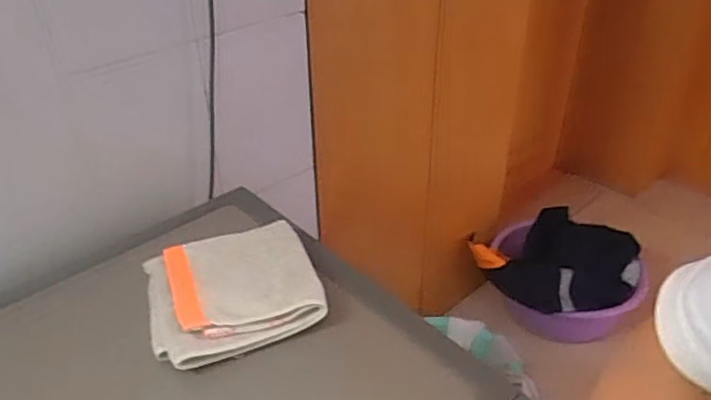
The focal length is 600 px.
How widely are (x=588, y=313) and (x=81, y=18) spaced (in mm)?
1304

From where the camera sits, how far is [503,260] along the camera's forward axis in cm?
159.6

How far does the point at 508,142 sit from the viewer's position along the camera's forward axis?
7.486ft

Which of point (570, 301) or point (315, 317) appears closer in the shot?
point (315, 317)

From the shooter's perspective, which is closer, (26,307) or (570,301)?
(26,307)

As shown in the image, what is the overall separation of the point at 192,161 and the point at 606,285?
3.856 ft

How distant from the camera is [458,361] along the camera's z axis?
0.647 metres

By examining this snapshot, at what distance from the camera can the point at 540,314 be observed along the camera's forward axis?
60.83 inches

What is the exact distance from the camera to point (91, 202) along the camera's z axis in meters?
0.899

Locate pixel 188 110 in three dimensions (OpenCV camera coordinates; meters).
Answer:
(-0.258, -0.138, 0.932)

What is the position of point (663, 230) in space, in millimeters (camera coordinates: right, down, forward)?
(1178, 118, 2310)

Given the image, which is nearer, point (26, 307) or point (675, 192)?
point (26, 307)

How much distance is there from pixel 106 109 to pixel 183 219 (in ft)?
0.643

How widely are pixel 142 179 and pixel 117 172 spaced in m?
0.040

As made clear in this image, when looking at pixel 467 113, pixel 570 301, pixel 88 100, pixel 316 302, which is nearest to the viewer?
pixel 316 302

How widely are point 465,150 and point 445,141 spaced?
98 mm

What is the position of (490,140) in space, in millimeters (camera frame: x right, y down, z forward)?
(504, -224, 2252)

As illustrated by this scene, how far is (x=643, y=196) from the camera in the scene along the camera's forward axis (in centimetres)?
229.2

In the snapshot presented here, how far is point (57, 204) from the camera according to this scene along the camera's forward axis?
2.845 feet

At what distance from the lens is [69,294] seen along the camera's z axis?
77.7cm

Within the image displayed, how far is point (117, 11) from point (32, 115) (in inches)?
7.28

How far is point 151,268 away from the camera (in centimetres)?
72.8

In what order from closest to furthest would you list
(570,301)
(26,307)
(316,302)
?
(316,302) < (26,307) < (570,301)
